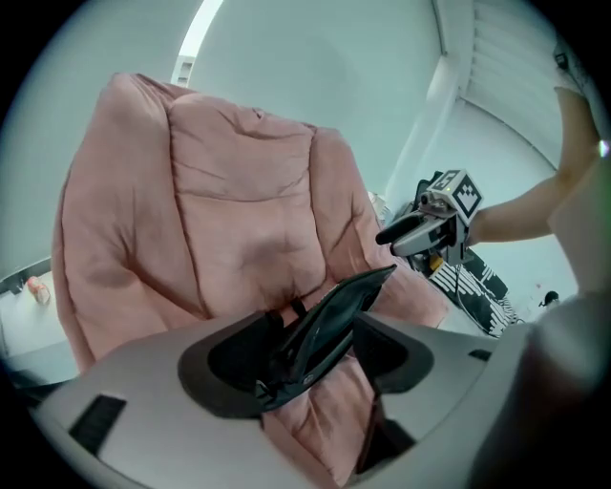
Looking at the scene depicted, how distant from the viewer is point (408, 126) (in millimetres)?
933

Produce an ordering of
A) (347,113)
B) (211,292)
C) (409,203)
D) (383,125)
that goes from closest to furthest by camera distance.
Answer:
(211,292)
(347,113)
(383,125)
(409,203)

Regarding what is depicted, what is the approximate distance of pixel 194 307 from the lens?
0.616 ft

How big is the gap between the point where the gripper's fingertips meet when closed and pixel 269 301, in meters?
0.254

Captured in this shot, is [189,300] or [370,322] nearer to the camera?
[370,322]

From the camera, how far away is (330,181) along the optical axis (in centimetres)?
40.7

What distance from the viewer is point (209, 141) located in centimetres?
19.1

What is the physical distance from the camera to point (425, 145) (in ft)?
3.407

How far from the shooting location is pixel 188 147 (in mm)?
173

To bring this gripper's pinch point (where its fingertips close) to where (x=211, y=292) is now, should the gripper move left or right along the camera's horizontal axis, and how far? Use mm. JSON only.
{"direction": "left", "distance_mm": 181}

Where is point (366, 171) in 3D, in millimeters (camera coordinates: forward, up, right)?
(941, 528, 436)

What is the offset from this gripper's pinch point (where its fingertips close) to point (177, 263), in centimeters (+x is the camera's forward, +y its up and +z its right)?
(5.7, 2.5, -19.5)

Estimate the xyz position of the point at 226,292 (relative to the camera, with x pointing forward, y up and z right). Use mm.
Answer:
(252, -95, -154)

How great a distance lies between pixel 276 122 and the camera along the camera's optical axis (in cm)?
27.4

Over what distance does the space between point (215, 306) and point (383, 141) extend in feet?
4.179

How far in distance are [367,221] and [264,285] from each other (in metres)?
0.336

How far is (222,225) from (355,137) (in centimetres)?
78.4

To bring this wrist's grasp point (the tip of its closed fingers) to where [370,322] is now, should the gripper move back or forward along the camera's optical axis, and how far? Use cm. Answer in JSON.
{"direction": "back", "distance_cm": 3.3}

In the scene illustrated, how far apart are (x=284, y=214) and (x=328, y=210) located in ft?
0.444

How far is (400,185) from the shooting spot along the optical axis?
1.365 meters

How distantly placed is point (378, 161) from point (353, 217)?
89.8 centimetres

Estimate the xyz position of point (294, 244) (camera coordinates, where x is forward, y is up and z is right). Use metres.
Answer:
(0.392, -0.003, -0.032)

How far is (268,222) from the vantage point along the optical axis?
34.3cm

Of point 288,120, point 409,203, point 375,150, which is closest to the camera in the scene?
point 288,120

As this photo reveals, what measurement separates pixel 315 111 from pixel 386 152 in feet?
2.807

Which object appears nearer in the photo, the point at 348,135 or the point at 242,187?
the point at 242,187

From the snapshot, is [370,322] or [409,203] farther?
[409,203]
